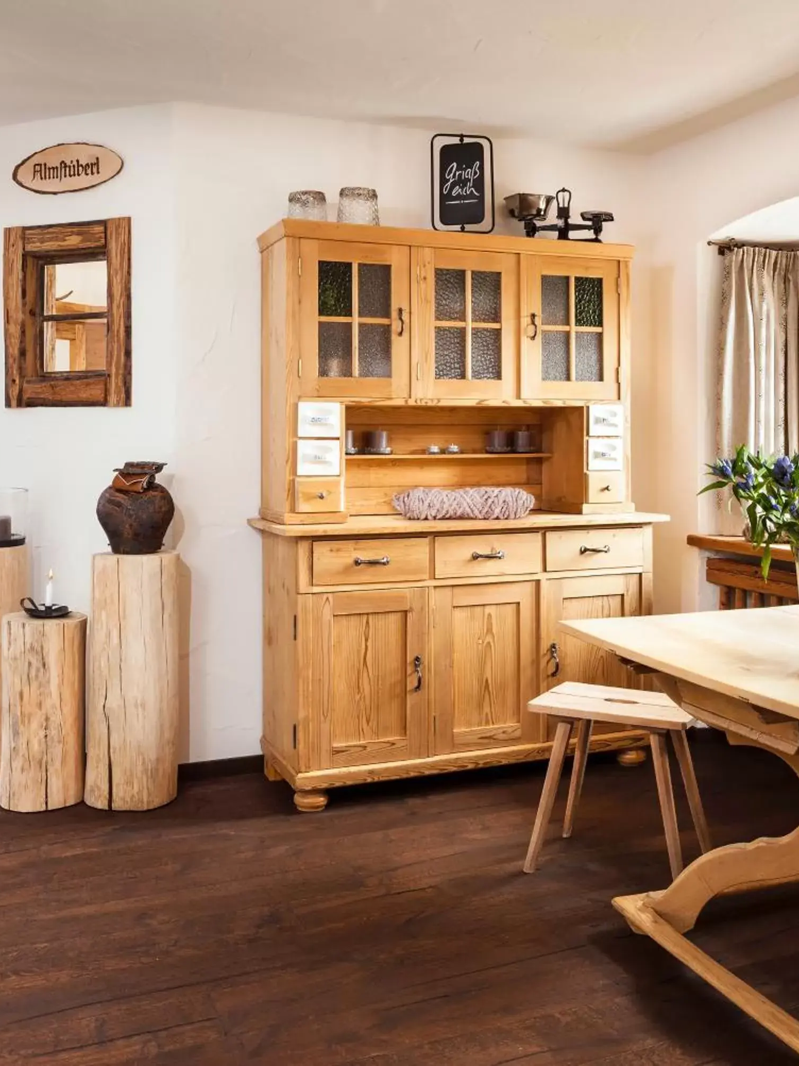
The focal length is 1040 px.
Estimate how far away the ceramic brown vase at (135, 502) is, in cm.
372.1
